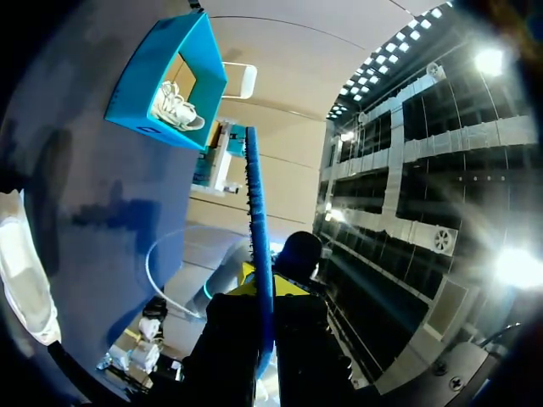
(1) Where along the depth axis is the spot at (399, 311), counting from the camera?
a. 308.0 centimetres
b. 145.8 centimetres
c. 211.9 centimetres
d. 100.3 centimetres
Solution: a. 308.0 centimetres
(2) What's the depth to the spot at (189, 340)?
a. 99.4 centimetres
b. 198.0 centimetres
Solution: b. 198.0 centimetres
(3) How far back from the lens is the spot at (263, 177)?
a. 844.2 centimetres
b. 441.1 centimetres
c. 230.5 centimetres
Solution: c. 230.5 centimetres
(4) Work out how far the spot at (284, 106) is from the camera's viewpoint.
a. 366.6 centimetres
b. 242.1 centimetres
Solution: b. 242.1 centimetres
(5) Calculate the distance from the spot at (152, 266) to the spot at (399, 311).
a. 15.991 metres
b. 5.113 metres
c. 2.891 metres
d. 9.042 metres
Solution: b. 5.113 metres
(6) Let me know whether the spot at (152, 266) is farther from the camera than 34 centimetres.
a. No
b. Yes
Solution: b. Yes
